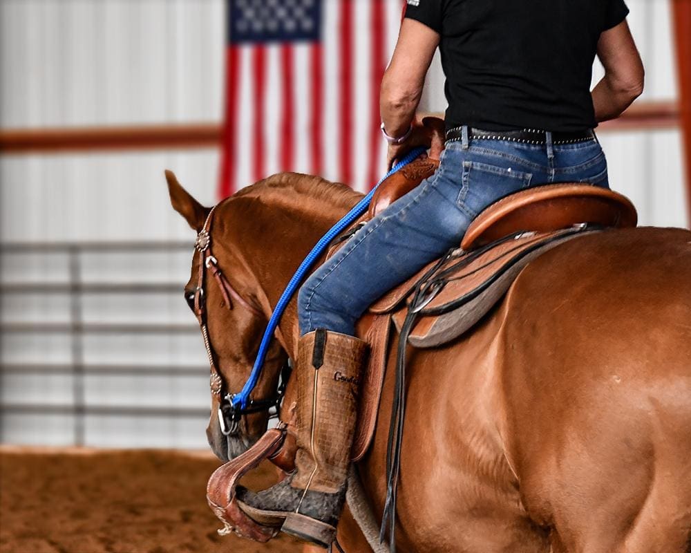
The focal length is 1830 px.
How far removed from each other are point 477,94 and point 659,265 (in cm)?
110

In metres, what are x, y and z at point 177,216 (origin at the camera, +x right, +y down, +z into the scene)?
(-1.42, -0.51, 15.49)

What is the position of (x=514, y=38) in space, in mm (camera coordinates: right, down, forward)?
(384, -541, 4156)

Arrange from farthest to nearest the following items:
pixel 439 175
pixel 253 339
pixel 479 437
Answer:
pixel 253 339, pixel 439 175, pixel 479 437

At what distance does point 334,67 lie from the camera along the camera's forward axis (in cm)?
1364

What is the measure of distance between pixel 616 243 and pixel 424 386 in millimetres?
723

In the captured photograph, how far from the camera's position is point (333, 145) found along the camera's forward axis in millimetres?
13672

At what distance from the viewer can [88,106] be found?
51.3ft

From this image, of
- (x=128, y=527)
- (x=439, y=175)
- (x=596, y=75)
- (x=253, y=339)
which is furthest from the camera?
(x=596, y=75)

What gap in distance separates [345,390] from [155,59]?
36.8 feet

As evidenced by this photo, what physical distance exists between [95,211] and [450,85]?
37.6 feet

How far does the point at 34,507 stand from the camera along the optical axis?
9.87 metres

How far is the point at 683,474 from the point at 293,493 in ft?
5.63

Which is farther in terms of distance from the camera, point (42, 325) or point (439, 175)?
point (42, 325)

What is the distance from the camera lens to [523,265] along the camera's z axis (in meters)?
3.85

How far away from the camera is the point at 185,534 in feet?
27.7

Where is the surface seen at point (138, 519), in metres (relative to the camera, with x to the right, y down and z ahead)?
(-1.04, 1.22, 9.18)

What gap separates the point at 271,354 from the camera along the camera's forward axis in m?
5.80

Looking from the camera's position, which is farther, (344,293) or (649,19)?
(649,19)

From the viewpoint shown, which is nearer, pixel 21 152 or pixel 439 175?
pixel 439 175

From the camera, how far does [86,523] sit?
9016mm

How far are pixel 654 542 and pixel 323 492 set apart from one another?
147 cm

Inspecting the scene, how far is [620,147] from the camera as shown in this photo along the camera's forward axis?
1354 cm
